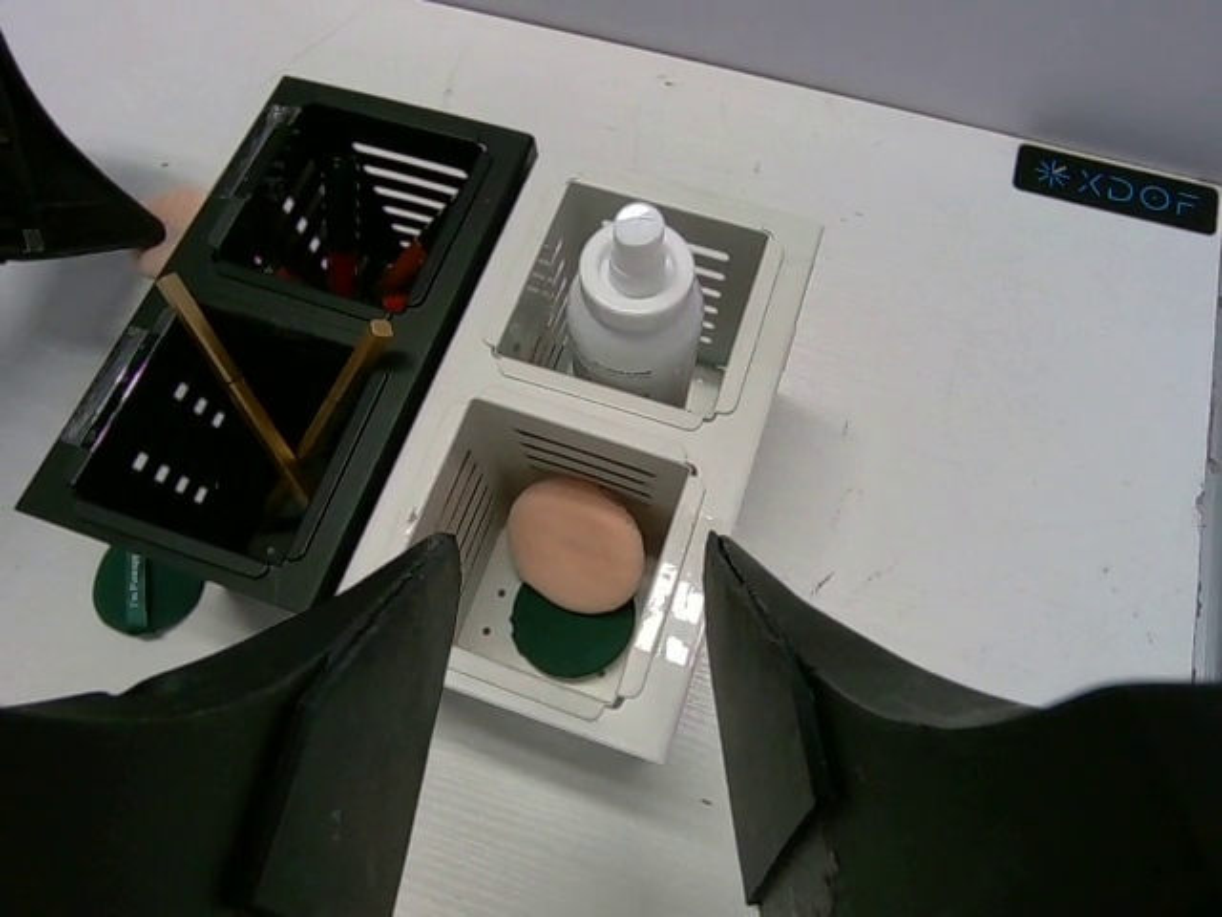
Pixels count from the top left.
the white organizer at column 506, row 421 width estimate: 10.4 cm
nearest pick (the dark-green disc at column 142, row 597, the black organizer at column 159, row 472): the black organizer
